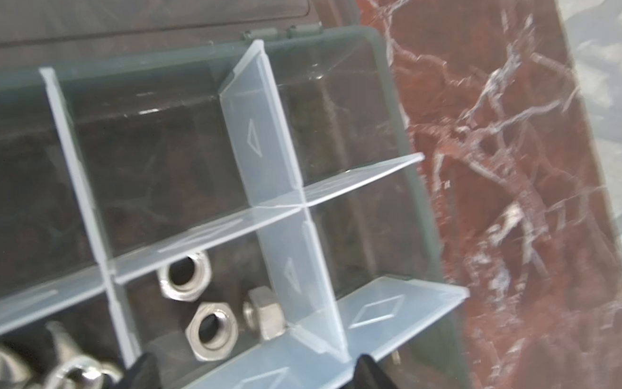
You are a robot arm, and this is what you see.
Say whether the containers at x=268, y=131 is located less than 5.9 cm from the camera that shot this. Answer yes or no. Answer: No.
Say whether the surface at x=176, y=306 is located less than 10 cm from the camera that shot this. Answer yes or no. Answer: No.
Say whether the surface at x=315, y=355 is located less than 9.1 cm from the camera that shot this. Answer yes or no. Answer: No.
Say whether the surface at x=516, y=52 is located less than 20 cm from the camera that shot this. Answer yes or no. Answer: No.
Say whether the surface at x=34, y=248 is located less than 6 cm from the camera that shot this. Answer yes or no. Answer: No.
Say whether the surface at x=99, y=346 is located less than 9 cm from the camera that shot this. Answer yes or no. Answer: No.
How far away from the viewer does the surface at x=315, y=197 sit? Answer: Somewhere near 13 cm.
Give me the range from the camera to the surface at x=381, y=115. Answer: Somewhere near 18 cm.
